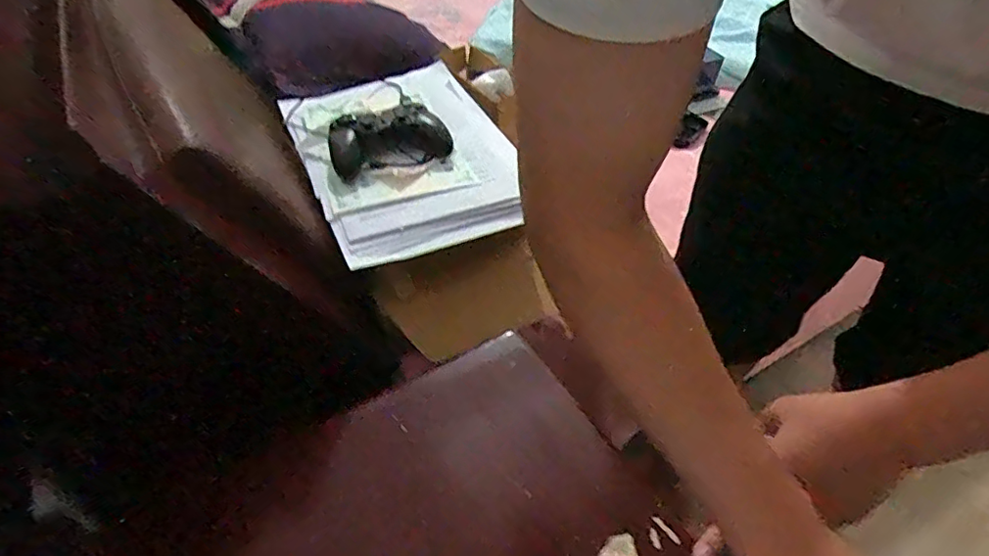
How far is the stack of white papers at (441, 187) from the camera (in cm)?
73.3
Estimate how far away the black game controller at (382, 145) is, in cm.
70.5
